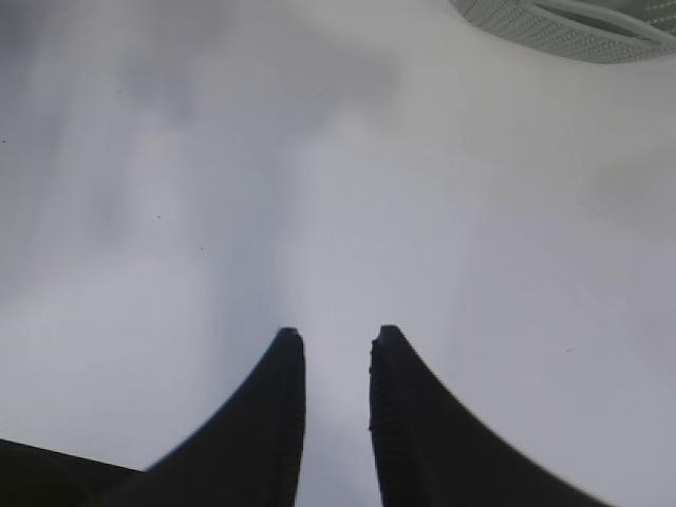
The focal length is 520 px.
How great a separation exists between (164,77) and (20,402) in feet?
0.754

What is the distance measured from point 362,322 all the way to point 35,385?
0.216 meters

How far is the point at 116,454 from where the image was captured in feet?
1.122

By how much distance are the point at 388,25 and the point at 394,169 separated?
9.2cm

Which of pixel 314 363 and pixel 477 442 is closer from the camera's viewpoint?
pixel 477 442

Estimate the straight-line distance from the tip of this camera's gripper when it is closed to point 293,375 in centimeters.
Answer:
2.8

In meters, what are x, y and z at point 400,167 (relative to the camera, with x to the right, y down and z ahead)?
(0.040, -0.044, 0.340)

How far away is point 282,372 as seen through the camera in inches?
3.71

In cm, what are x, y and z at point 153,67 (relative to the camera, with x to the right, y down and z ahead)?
(-11.8, -10.6, 33.0)

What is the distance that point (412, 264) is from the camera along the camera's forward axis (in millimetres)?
343

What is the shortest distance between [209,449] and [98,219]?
0.978 feet

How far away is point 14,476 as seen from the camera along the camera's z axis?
1.129ft

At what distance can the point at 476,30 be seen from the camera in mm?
337

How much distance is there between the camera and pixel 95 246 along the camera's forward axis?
33.5 cm

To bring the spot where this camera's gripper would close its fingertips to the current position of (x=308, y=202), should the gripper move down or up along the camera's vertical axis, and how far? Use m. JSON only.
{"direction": "up", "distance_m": 0.047}

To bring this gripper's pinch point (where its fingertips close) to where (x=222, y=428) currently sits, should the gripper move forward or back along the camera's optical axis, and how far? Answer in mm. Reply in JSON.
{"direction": "back", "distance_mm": 44}

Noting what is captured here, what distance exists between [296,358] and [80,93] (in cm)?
29.9

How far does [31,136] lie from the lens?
0.330 metres

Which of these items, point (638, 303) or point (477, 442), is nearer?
point (477, 442)

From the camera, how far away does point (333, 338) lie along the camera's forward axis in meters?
0.344

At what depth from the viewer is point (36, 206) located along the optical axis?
332 mm

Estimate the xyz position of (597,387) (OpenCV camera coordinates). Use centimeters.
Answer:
(17.3, 10.3, 35.2)

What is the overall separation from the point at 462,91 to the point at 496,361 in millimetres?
181

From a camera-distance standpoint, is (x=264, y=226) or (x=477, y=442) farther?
(x=264, y=226)

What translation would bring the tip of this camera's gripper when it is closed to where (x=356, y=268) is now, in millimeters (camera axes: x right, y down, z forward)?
(12, -3, 221)
